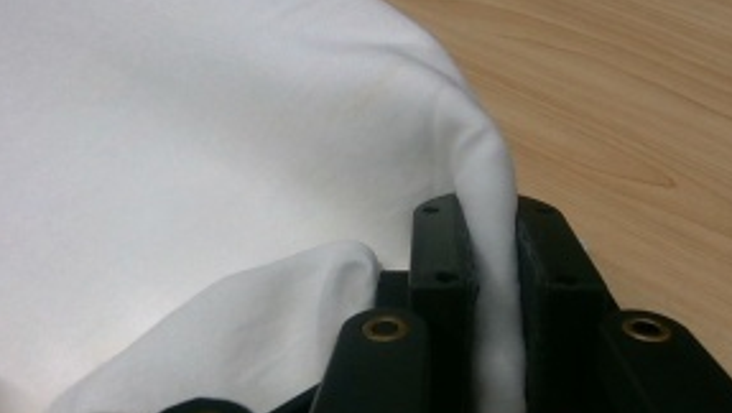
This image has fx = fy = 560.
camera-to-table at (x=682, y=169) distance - 8.1 in
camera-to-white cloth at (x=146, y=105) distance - 6.3 in
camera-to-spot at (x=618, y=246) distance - 7.4 in
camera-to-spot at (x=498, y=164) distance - 4.0 in
